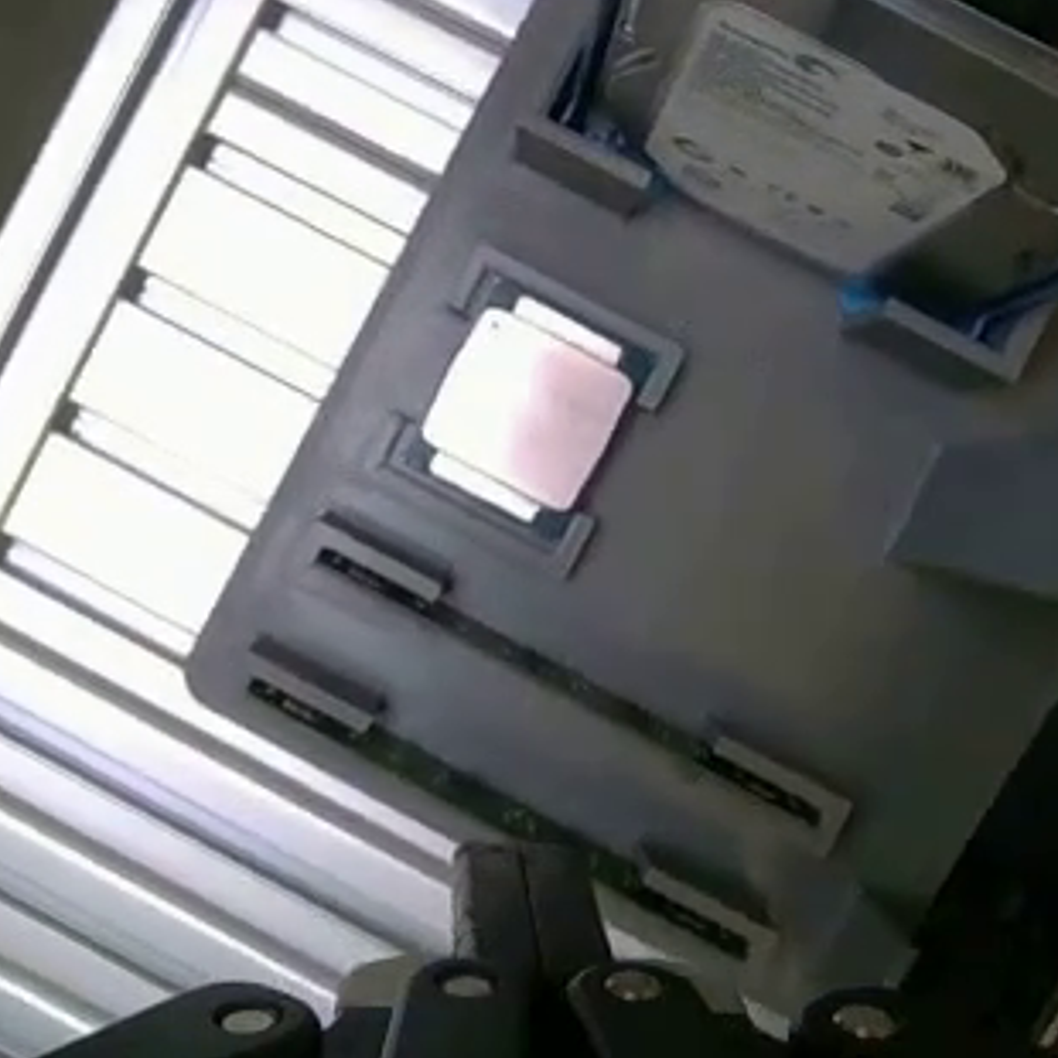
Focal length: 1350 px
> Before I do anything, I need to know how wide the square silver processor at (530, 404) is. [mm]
About 42 mm across.
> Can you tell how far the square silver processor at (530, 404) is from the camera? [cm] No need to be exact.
That's 33 cm.
